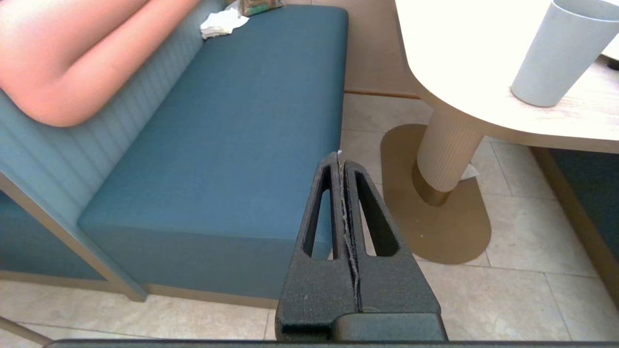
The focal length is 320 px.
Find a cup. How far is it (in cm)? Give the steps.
Position in the image: (558, 53)
Edge pixels: (535, 36), (592, 63)
Apparent span = sqrt((592 - 535)**2 + (63 - 36)**2) = 63 px
Actual span ~ 7.2 cm
Depth = focal length * actual span / apparent span = 320 * 7.2 / 63 = 36.6 cm
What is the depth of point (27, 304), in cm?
94.6
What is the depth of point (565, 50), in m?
0.355
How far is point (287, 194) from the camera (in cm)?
64.1
